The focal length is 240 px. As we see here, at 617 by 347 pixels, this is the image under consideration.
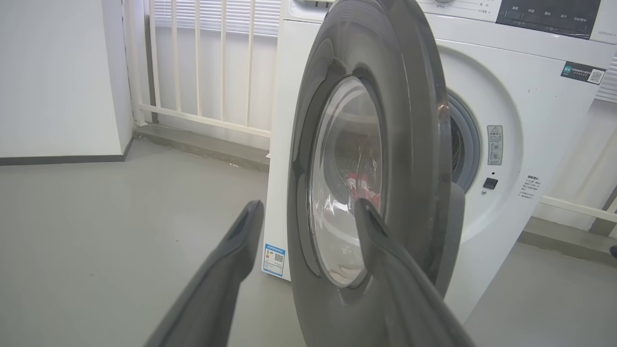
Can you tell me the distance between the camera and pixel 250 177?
142.6 centimetres

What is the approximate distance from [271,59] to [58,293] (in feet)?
4.245

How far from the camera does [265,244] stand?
2.315 ft

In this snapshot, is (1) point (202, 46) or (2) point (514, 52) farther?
(1) point (202, 46)

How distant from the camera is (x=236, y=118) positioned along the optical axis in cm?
153.8

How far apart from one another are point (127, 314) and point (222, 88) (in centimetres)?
122.3

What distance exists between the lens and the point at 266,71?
136.5 cm

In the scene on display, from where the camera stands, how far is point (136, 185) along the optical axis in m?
1.196

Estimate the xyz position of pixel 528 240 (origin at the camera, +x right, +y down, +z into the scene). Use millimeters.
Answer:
(1120, 368, 1146)

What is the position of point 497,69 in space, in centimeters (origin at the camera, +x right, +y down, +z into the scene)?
(34.0, -17.7, 40.9)

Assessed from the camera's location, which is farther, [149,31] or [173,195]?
[149,31]

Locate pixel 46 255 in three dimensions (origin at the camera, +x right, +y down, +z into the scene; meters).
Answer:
(-0.843, 0.284, 0.708)

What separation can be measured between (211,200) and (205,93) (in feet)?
2.498

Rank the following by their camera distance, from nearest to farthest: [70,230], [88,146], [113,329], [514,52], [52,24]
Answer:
[514,52]
[113,329]
[70,230]
[52,24]
[88,146]

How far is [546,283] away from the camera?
0.887m

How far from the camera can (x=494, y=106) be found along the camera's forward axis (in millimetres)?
437

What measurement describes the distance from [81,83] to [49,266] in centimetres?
100.2

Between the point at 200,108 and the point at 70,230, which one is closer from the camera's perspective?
the point at 70,230

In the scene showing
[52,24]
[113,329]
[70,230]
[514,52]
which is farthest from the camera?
[52,24]

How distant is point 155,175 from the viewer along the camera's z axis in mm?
1323

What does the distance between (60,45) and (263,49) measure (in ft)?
3.330

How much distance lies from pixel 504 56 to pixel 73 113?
183.6cm

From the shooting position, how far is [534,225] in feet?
3.963
